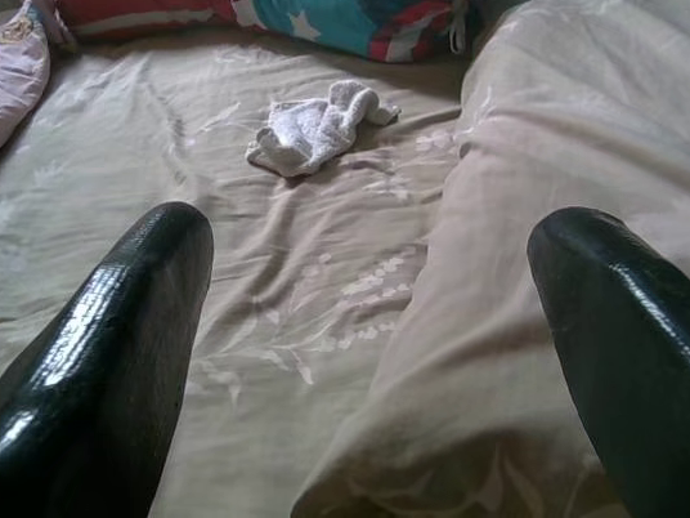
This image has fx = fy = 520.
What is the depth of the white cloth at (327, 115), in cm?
65.0
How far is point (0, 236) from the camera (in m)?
0.597
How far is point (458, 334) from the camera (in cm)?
27.7
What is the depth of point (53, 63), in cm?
95.8
